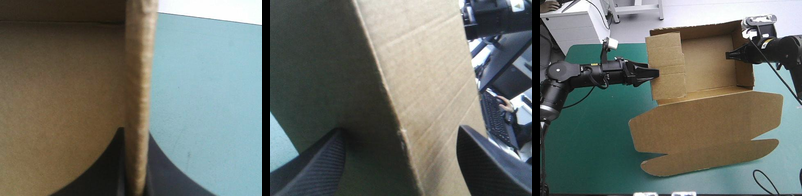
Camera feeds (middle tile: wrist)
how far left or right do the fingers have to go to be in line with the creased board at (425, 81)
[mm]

right by 14 millimeters

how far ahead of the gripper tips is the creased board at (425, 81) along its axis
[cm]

1.4 centimeters

